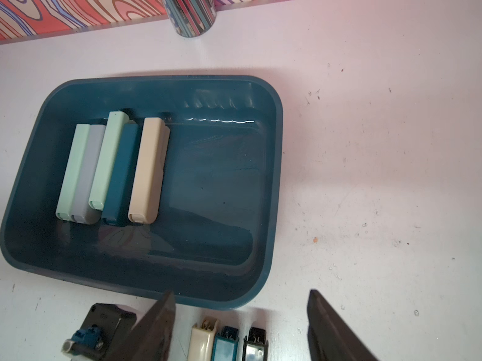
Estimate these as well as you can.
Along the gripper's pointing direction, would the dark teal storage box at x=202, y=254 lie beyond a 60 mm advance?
yes

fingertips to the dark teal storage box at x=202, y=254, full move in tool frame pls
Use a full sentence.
Using the gripper's own axes, the move from the fingertips to the dark teal storage box at x=202, y=254 is 59 mm left, 120 mm down and 151 mm forward.

